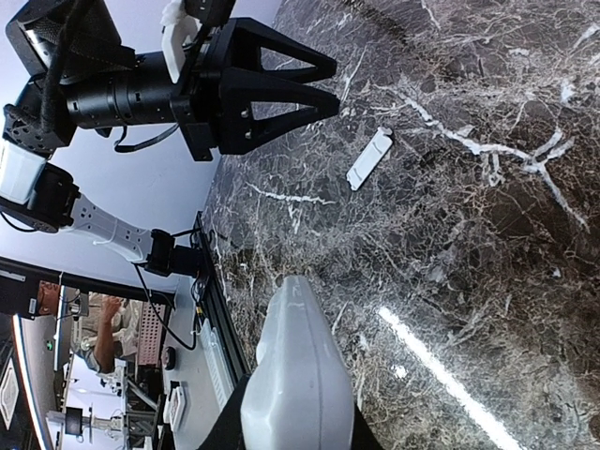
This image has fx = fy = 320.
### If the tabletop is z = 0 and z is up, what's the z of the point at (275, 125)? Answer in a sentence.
The point at (275, 125) is 9.6 centimetres above the tabletop.

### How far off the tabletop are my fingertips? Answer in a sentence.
The fingertips are 11.8 centimetres off the tabletop.

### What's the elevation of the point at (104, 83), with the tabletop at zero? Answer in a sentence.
The point at (104, 83) is 22.2 centimetres above the tabletop.

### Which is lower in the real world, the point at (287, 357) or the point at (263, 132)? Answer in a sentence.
Of the point at (287, 357) and the point at (263, 132), the point at (263, 132) is lower.

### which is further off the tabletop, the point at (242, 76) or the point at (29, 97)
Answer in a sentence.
Of the point at (242, 76) and the point at (29, 97), the point at (29, 97) is higher.

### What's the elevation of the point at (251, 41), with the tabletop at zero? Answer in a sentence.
Relative to the tabletop, the height of the point at (251, 41) is 13.0 centimetres.

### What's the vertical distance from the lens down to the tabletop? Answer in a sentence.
The camera is 17.3 centimetres above the tabletop.

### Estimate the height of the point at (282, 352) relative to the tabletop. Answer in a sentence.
Relative to the tabletop, the height of the point at (282, 352) is 13.5 centimetres.

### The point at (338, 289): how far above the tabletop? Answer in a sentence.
Relative to the tabletop, the height of the point at (338, 289) is 0.0 centimetres.

